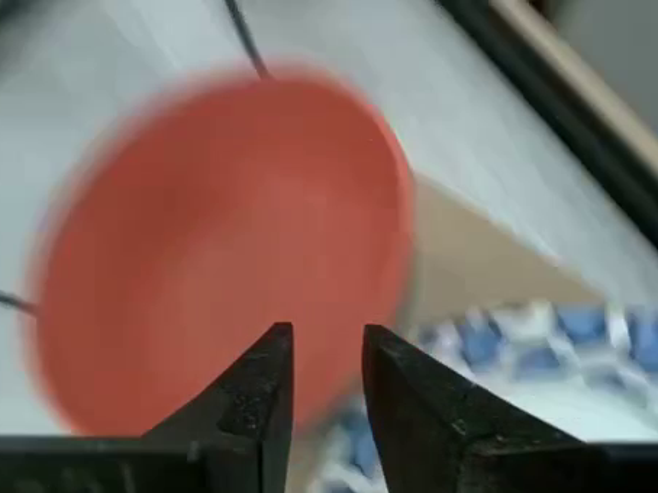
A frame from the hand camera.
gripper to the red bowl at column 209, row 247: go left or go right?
left
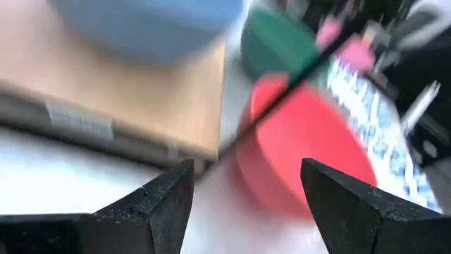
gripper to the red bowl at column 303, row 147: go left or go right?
right
